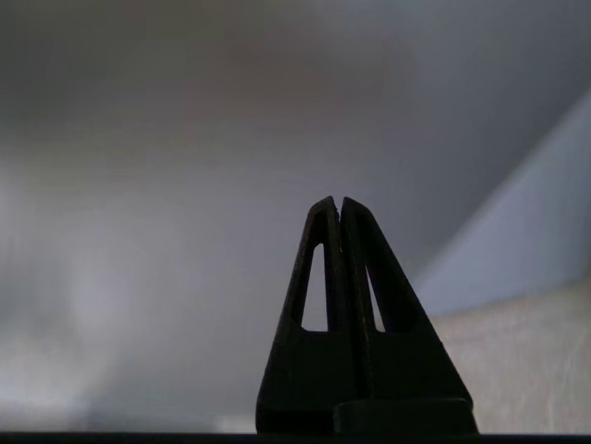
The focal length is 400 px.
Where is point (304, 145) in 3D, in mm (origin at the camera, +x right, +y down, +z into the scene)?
(12, -99, 515)

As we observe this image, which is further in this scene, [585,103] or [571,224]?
[571,224]

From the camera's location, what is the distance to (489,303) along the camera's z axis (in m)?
1.05

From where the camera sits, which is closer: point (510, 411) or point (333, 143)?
point (333, 143)

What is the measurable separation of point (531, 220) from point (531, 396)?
0.48 meters

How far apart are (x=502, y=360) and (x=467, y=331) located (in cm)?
10.6

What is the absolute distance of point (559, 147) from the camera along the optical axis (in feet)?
1.85

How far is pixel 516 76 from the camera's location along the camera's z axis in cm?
46.1

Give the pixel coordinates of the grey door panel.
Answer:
(155, 153)

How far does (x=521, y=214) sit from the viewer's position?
27.51 inches

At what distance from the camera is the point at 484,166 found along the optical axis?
1.912 feet

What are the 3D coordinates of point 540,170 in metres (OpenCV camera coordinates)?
(0.377, -0.079, 0.601)

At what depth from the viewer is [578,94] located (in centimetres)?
48.9

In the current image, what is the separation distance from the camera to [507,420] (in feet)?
3.03

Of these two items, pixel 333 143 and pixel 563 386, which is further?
pixel 563 386

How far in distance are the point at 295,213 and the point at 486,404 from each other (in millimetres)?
727

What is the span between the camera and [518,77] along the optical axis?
46.1 centimetres

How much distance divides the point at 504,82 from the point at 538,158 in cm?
17.4
